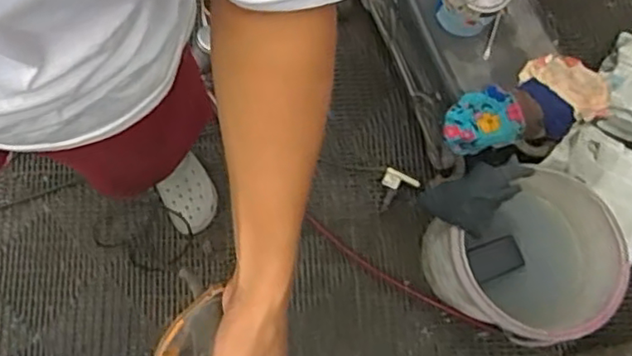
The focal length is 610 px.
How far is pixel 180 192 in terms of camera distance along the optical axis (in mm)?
1342

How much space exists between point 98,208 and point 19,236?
7.51 inches

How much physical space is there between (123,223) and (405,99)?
2.361ft

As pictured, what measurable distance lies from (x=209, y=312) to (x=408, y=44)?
3.029 ft

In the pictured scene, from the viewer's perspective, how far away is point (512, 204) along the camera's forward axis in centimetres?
130.2

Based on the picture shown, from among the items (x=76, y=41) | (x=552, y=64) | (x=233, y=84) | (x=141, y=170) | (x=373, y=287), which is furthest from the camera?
(x=373, y=287)

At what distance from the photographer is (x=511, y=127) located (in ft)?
3.81

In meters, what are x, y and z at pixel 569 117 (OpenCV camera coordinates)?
(0.454, -0.118, 1.207)

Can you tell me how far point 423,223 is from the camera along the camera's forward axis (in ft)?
4.70

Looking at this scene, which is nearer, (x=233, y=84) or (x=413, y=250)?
(x=233, y=84)

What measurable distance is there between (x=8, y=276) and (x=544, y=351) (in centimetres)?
116.4

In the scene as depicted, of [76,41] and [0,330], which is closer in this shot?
[76,41]

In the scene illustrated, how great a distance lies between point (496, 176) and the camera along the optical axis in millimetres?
1159

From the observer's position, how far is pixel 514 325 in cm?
112.7

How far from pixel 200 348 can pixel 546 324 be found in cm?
84.2

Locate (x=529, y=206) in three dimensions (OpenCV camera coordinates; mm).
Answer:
(402, 49, 1285)

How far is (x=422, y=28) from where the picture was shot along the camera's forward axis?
122.3 cm

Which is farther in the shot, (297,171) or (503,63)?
(503,63)

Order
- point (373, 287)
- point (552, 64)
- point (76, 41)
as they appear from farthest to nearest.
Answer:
point (373, 287) > point (552, 64) > point (76, 41)

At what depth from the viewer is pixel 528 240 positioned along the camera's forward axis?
1273mm

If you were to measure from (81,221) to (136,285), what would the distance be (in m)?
0.19

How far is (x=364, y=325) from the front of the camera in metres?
1.40

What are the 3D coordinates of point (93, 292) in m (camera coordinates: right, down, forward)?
(-0.497, 0.256, 1.330)
